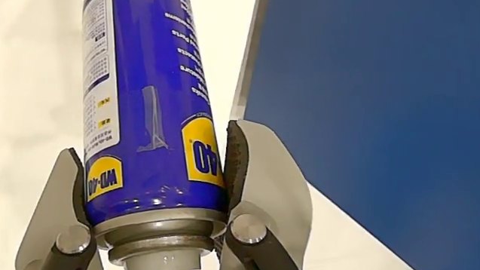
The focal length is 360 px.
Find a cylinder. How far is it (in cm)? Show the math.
Position in the image: (151, 157)
Opposite edges: (84, 151), (214, 131)
Apparent span = √((214 − 84)² + (151 − 131)²) = 132 px
Actual span ≈ 3.9 cm
Depth = focal length × actual span ÷ apparent span = 360 × 3.9 ÷ 132 = 10.6 cm
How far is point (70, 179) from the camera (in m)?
0.108
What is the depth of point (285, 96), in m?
0.847
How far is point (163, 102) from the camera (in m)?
0.107
